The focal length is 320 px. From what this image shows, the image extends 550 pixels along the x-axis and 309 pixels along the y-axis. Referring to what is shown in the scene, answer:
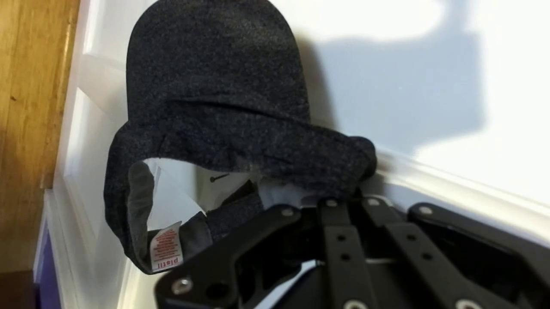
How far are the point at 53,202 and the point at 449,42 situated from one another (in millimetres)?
1347

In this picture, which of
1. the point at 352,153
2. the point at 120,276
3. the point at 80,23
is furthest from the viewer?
the point at 80,23

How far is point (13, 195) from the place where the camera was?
1189mm

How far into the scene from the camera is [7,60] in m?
1.068

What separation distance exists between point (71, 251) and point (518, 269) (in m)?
0.994

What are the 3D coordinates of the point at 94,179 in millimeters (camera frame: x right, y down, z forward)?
(-444, 55, 766)

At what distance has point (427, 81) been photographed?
17.4 centimetres

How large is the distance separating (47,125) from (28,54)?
255 millimetres

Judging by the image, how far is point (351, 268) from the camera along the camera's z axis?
0.084 m

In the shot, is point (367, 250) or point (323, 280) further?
point (367, 250)

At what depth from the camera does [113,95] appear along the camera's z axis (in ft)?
2.170

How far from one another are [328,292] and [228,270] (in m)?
0.030

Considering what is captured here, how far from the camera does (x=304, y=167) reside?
12.9 cm

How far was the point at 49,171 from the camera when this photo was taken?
4.076 feet

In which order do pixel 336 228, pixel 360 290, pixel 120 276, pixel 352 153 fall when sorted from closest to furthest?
pixel 360 290 → pixel 336 228 → pixel 352 153 → pixel 120 276

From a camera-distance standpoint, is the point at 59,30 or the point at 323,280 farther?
the point at 59,30

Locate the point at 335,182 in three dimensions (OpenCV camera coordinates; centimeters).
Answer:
(2.4, 1.1, 12.9)

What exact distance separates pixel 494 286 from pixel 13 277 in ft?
5.278

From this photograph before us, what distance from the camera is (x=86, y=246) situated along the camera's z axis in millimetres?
709

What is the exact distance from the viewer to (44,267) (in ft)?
3.927

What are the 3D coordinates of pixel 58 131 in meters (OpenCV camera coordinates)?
(-0.849, -0.095, 1.220)

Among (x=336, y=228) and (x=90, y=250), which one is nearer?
(x=336, y=228)

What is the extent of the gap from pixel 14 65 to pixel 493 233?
1421mm
